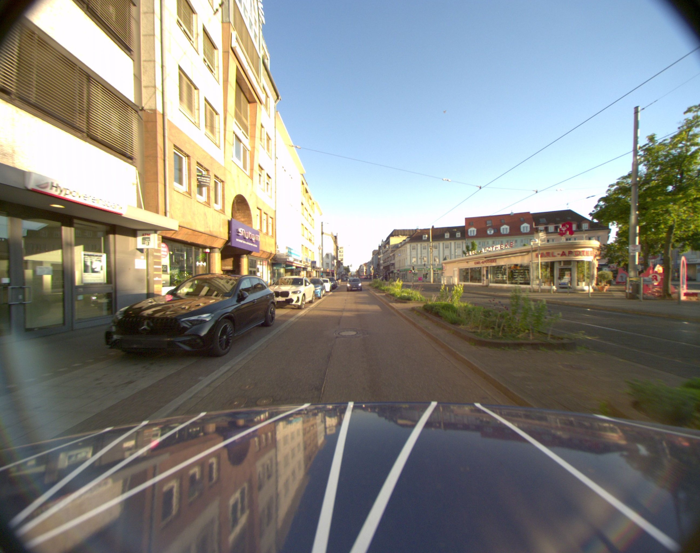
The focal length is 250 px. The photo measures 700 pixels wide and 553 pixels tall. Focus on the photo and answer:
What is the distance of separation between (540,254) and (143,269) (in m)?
26.3

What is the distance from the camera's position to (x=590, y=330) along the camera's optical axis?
288 inches

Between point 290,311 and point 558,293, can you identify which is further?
point 558,293

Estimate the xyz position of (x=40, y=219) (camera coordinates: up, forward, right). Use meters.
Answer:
(1.40, 5.78, -7.32)

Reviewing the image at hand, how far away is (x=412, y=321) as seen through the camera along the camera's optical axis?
856 cm

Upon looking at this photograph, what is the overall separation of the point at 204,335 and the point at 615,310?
48.0ft

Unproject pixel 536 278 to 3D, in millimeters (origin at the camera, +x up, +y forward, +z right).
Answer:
(75, 21741, 16352)

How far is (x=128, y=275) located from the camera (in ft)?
26.2

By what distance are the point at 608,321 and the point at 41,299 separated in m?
17.8

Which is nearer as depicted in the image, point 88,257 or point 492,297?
point 88,257

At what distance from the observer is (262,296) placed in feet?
23.7

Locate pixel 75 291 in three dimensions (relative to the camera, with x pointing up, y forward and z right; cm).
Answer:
(-33, 652, -732)

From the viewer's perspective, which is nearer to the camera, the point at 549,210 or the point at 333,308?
the point at 333,308

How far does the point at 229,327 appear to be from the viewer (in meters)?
5.23

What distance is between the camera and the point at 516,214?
6394 cm

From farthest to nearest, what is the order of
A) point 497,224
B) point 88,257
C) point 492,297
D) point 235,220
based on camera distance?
point 497,224, point 492,297, point 235,220, point 88,257

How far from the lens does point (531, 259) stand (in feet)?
71.7

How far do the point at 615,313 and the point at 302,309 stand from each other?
13110 millimetres

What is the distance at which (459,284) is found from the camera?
36516mm

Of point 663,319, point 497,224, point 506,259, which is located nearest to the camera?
point 663,319

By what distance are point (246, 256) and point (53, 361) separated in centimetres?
1282

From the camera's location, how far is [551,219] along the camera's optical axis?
195 ft

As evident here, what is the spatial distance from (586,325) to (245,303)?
33.6ft
